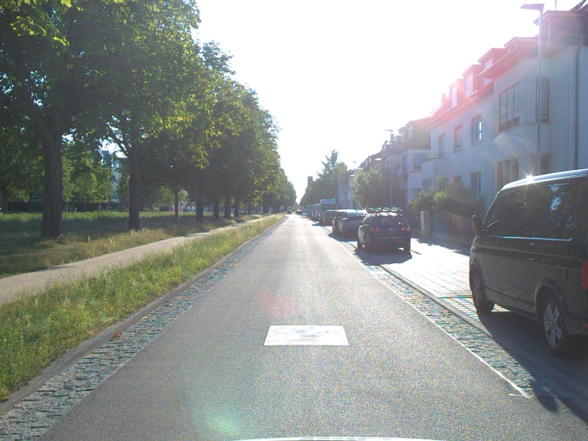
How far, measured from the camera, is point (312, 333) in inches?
300

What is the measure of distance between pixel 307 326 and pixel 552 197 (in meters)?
3.52

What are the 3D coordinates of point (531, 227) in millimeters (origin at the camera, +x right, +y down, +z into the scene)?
(2980, 84, 7358)

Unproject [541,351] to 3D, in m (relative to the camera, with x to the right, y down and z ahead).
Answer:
(2.76, 1.39, 6.54)

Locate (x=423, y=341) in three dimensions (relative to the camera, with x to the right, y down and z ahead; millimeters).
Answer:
(1571, 1407, 7180)

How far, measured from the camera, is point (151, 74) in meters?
16.4

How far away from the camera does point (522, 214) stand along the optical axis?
7.72 meters

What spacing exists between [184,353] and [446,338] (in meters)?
3.22

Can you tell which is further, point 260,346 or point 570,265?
point 260,346

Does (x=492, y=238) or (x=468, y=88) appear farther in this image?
(x=468, y=88)

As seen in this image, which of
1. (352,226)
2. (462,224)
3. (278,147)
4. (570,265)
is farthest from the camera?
(278,147)

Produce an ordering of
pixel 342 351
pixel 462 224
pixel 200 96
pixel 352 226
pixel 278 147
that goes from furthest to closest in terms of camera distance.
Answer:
pixel 278 147 → pixel 352 226 → pixel 462 224 → pixel 200 96 → pixel 342 351

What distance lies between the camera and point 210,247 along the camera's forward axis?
21.2 meters

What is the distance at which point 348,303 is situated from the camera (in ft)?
33.5

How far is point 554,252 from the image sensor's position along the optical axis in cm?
654

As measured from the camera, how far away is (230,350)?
6.73m

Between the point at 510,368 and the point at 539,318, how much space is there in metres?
1.27

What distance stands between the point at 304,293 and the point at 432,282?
11.6ft

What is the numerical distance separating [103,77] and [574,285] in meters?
16.3

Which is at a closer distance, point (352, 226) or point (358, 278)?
point (358, 278)

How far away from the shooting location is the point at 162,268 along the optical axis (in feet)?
47.1

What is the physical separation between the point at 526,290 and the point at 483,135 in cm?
2615

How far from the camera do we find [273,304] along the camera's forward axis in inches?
399
